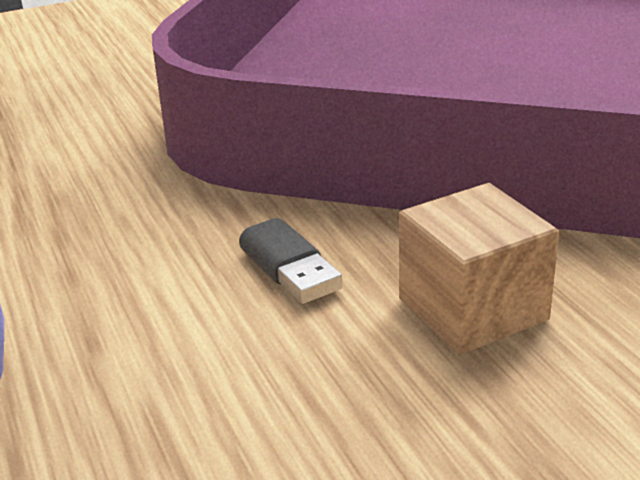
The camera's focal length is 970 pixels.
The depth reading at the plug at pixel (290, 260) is 247 millimetres.
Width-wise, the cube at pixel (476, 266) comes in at 41 millimetres.
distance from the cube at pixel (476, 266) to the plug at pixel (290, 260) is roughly 55 millimetres
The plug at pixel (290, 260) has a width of 13 millimetres.
